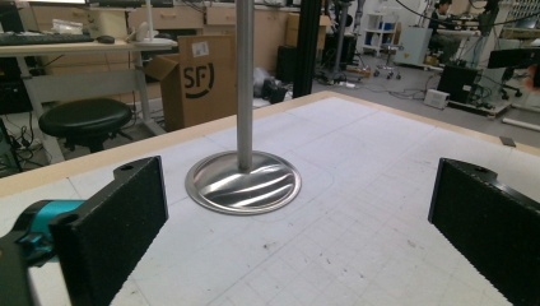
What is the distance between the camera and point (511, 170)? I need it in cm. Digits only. 43
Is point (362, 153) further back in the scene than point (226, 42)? no
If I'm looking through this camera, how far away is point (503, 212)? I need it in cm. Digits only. 6
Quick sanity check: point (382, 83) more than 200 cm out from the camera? yes
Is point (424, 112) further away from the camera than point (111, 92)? yes
